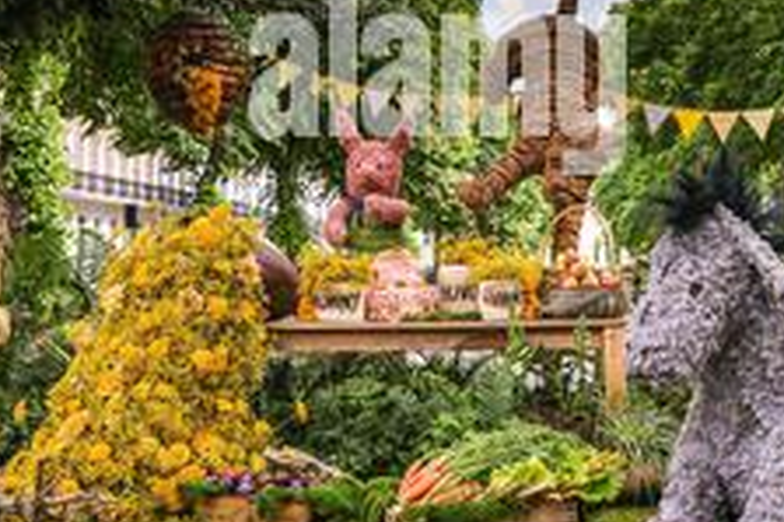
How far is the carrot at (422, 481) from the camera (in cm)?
495.3
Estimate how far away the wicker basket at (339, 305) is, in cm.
676.2
